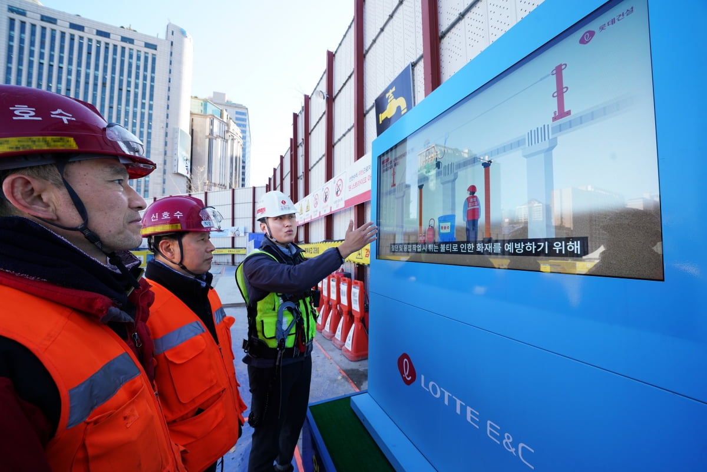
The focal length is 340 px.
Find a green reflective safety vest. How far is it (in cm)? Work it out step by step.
Location: (272, 312)
Endpoints: (235, 272), (309, 343)
Size in the image = sqrt((309 - 235)**2 + (343 - 272)**2) = 103 px
Physical size ~ 60.7 cm
Depth = focal length * physical size / size in the image = 340 * 60.7 / 103 = 200.4 cm
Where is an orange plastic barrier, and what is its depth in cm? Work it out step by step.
Location: (357, 327)
Endpoints: (356, 360), (359, 280)
Size in the image = sqrt((359 - 356)**2 + (360 - 280)**2) = 80 px
Physical size ~ 97.1 cm
Depth = focal length * physical size / size in the image = 340 * 97.1 / 80 = 412.7 cm
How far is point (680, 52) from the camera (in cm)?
76.6
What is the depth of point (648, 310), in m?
0.797
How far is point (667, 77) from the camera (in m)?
0.784
